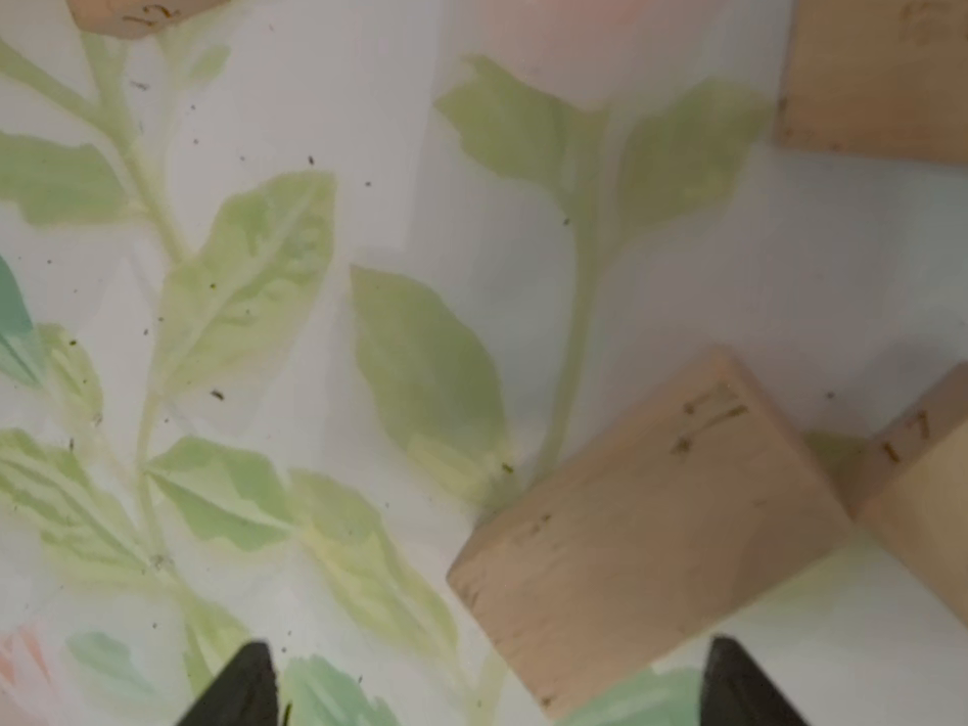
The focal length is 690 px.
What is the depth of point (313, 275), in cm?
14.0
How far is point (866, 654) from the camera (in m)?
0.12
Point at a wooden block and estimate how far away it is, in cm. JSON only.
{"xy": [692, 507], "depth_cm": 11.1}
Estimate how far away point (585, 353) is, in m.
0.12
